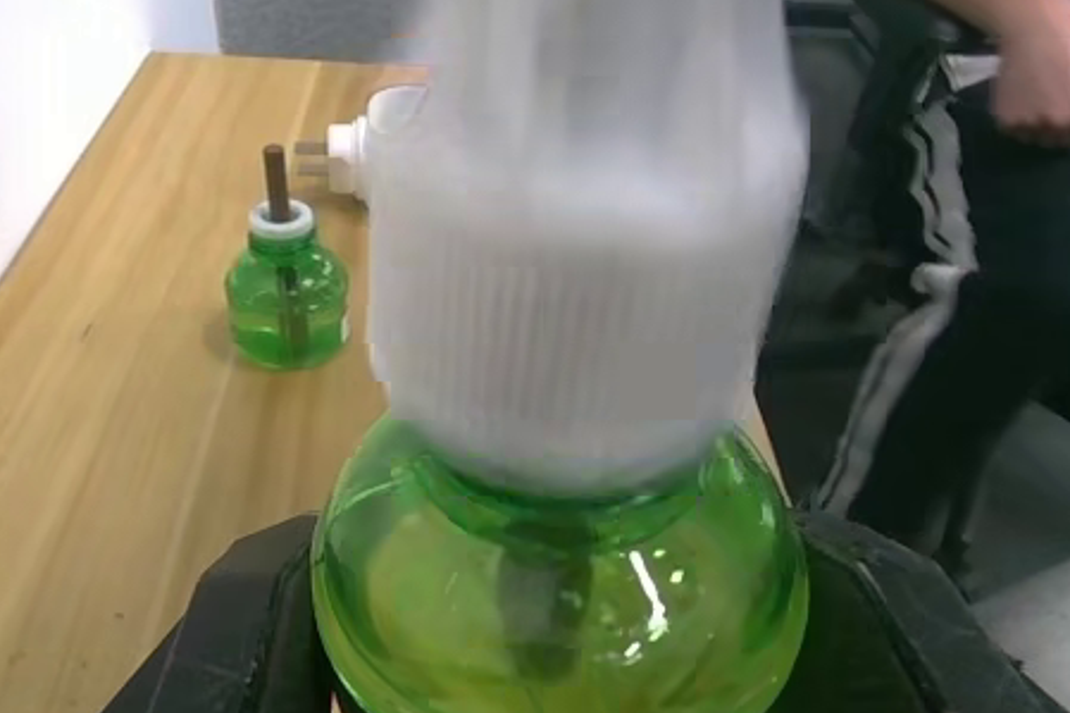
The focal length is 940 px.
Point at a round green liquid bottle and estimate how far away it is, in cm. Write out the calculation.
Position in the image: (565, 671)
Opposite edges: (326, 648), (793, 664)
Apparent size = √((793 - 326)² + (664 - 648)²) = 467 px
Real size ≈ 3.7 cm
Distance from the camera = focal length · real size / apparent size = 940 · 3.7 / 467 = 7.4 cm
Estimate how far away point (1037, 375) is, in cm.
87.4
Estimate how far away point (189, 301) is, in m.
0.336
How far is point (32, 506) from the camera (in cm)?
26.6
